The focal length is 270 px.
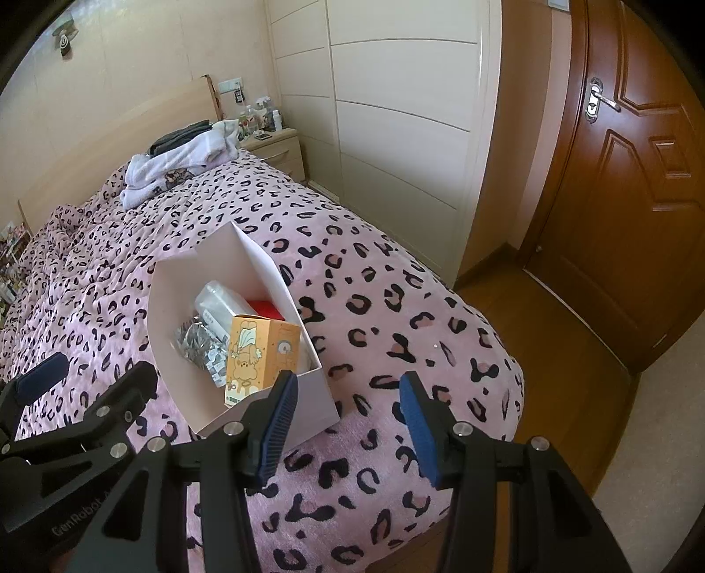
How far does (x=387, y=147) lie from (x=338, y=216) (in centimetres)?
64.6

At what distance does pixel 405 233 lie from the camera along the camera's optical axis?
1194mm

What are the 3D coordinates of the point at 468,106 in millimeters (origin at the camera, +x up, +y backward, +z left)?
(568, -566, -350)

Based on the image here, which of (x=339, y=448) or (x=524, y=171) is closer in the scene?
(x=339, y=448)

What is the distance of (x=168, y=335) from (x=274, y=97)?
77.09 inches

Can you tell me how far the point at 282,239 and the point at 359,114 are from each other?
2.874 feet

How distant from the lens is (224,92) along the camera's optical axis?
1.269m

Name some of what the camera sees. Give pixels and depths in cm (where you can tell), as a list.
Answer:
- nightstand (277,146): 144.8 cm
- pink leopard-print bedspread (396,287): 42.3 cm
- clear plastic-wrapped roll (218,303)
- orange cartoon carton (258,352): 20.2 cm
- open white cardboard box (250,260)
- brown door (638,176)

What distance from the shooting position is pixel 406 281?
1.423 ft

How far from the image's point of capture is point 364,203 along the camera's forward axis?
134.4 centimetres

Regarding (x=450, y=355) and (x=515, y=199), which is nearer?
(x=450, y=355)

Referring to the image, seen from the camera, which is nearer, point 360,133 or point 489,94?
point 489,94

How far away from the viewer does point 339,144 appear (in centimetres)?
122.9

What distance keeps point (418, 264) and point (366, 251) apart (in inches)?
4.07

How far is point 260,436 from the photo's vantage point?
0.073 m

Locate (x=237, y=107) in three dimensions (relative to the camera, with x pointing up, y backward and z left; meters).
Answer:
(1.365, -1.405, 0.759)

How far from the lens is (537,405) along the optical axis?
0.743m

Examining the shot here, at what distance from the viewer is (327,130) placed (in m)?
1.236
